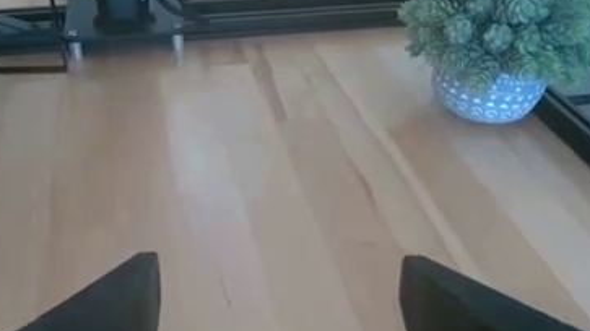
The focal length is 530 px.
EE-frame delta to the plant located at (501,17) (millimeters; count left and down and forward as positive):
-186, -46, +320
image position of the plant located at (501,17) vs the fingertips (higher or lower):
higher
